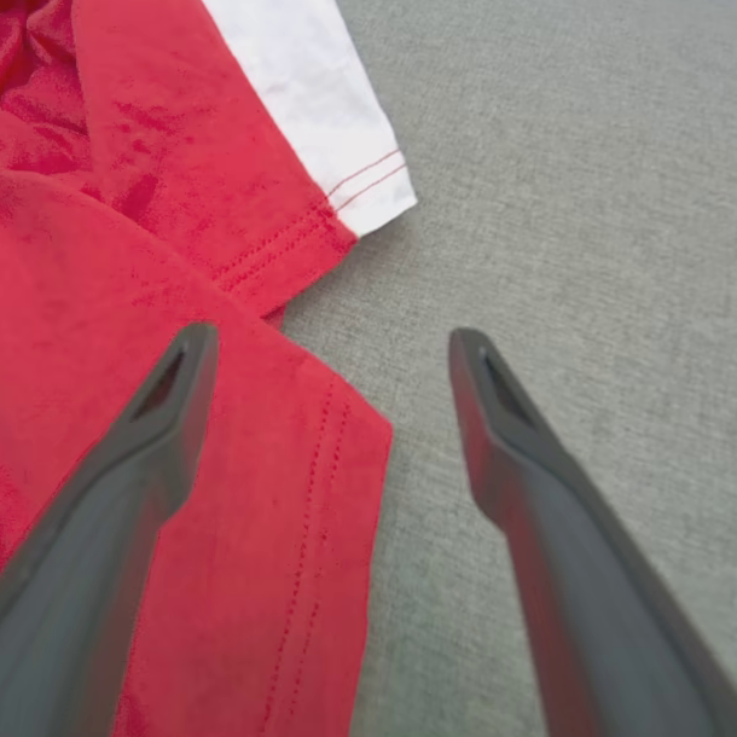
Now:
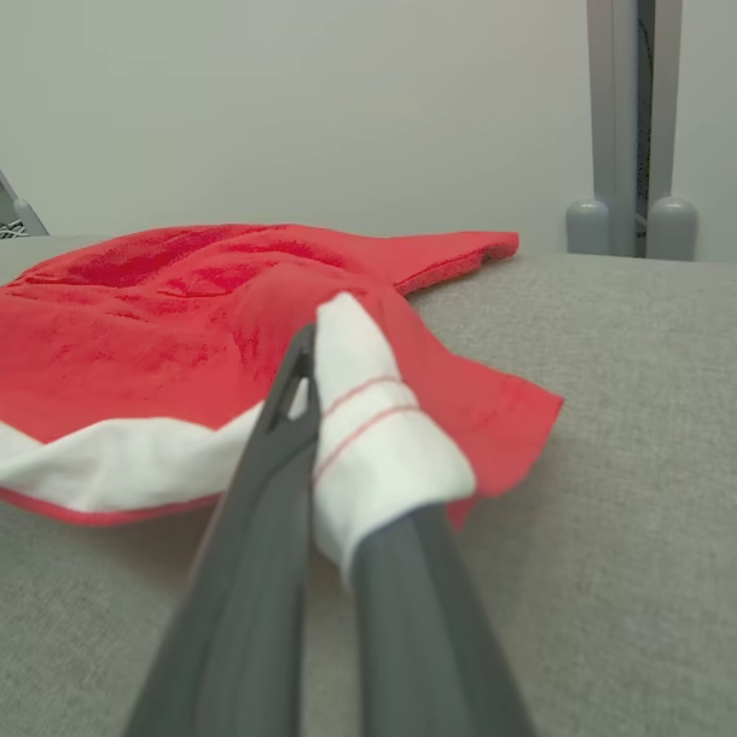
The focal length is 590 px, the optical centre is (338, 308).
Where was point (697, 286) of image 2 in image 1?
out of view
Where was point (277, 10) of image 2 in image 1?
out of view
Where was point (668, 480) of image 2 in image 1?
[549, 66]
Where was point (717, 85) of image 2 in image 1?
out of view
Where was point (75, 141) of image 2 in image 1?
out of view
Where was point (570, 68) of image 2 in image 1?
out of view
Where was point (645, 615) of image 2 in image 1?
[523, 130]
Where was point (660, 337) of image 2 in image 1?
out of view
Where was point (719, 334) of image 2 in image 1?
out of view
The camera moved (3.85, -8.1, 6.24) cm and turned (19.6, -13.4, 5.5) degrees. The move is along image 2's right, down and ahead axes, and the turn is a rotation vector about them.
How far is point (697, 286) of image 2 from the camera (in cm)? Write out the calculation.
Same point in image 1: out of view, so can't triangulate
Depth ≈ 26.2 cm
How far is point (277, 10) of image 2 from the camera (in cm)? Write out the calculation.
Same point in image 1: out of view, so can't triangulate
Depth ≈ 57.7 cm
